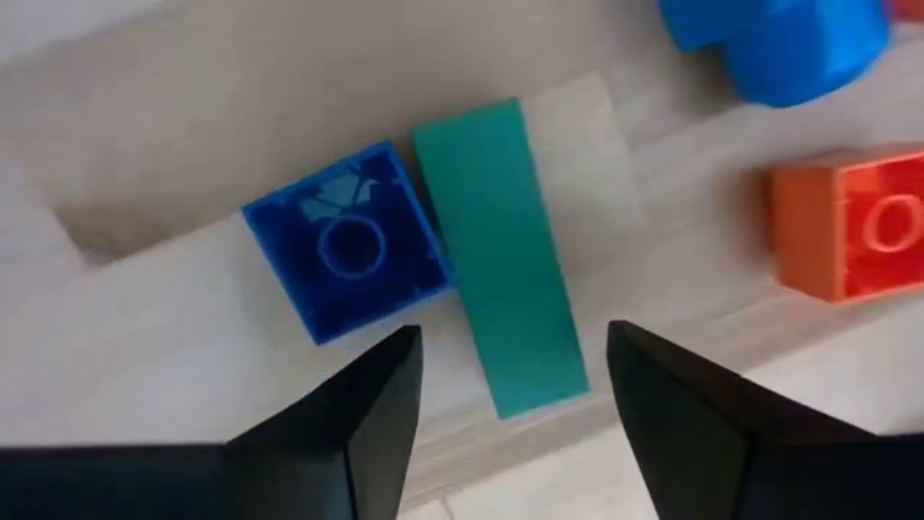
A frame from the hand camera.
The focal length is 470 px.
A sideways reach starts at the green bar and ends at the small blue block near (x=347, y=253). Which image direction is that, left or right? left
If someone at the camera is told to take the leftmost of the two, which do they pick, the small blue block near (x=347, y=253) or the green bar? the small blue block
